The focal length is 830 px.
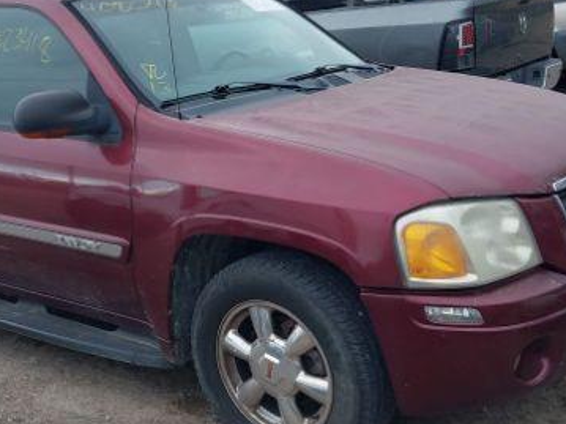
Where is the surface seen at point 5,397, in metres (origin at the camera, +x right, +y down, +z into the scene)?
(-1.28, 0.86, 3.74)

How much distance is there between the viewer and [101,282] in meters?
3.38

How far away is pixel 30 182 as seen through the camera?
11.2 ft

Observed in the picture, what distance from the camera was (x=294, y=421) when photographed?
9.76ft

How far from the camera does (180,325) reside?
3249mm

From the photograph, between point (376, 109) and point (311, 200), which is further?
point (376, 109)

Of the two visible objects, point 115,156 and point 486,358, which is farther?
point 115,156

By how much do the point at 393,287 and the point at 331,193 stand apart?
36 cm

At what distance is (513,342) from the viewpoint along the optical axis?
2590 millimetres

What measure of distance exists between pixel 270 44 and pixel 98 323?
1536 mm

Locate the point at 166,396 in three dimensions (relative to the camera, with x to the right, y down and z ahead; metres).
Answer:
(-0.52, 0.82, 3.66)

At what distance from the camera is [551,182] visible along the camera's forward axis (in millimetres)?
2748

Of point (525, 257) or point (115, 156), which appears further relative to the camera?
point (115, 156)

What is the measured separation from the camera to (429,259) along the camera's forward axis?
2583mm

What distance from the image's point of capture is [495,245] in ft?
8.59

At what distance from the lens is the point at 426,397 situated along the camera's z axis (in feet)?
8.91

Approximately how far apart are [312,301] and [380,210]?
1.28ft

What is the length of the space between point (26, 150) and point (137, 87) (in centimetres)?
60

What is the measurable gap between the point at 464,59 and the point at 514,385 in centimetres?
391

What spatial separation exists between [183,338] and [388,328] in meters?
0.97

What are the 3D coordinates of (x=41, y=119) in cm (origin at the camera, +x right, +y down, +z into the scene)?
(-89, -34, 300)
